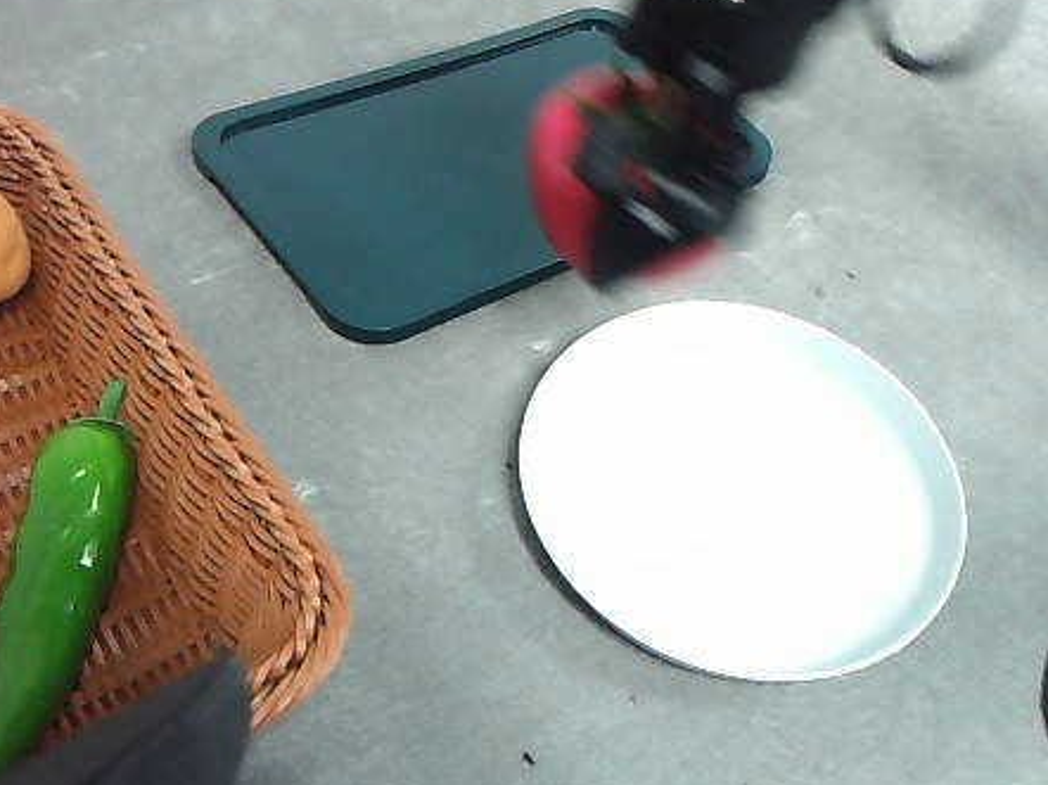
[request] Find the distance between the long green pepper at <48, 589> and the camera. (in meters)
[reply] 0.337 m
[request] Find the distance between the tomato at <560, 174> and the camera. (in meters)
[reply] 0.414 m
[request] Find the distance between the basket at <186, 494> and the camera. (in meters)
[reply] 0.365 m
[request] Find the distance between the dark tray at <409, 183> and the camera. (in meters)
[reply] 0.533 m
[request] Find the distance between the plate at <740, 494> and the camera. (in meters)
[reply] 0.453 m
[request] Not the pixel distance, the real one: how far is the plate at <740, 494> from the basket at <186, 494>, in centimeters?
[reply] 21.4 cm
